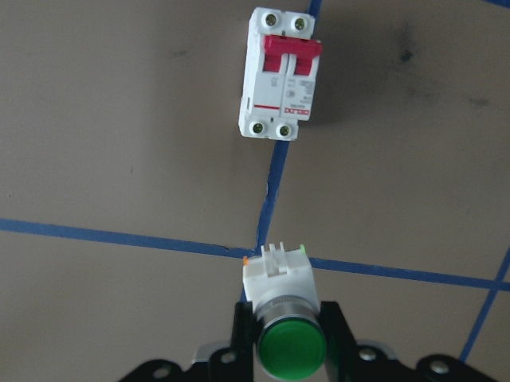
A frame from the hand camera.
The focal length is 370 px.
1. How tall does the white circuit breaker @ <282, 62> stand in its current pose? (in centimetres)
About 7.1 centimeters
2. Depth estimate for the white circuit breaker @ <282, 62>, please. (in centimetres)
About 20.4 centimeters
